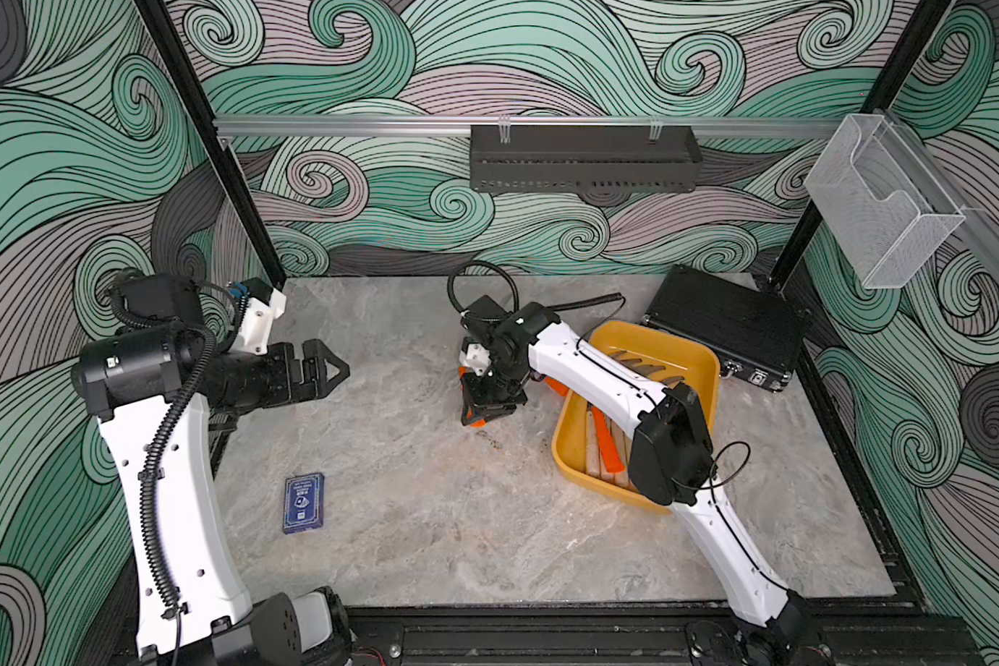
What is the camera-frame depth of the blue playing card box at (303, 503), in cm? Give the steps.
Actual size ≈ 9.0 cm
Opposite edges: (303, 475), (303, 531)
Apparent size = 531 - 475 = 56 px
Focal length ≈ 530 px
Depth = focal length × actual size / apparent size = 530 × 9.0 / 56 = 85.2 cm
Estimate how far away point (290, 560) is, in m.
0.83
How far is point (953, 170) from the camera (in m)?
0.80
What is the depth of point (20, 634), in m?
0.61
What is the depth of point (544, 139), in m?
0.96
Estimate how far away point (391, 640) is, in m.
0.76
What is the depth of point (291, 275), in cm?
127.4
